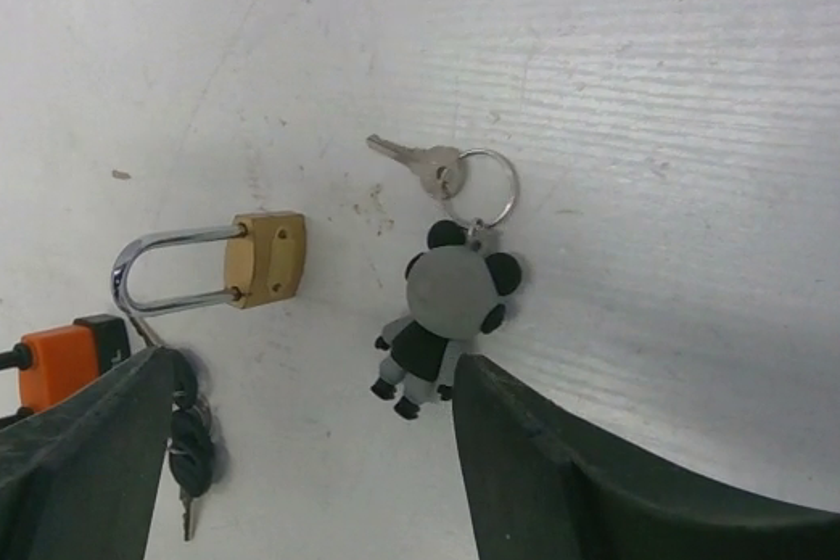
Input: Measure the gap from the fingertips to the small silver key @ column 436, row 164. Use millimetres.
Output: 83 millimetres
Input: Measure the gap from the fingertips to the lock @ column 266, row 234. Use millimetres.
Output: 84 millimetres
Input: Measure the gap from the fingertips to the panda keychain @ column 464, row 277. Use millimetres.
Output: 62 millimetres
